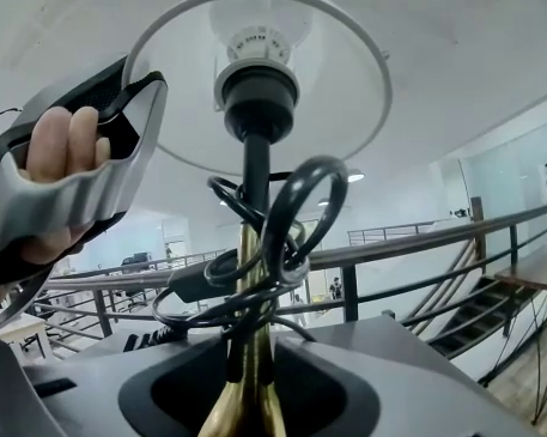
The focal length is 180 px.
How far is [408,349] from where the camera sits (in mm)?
369

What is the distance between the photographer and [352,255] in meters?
0.73

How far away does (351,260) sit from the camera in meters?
0.73

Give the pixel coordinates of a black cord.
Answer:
[285,235]

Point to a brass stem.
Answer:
(253, 275)

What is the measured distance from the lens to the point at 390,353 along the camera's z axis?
374 millimetres

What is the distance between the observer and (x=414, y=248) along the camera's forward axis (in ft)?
2.36

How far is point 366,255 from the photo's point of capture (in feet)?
2.36
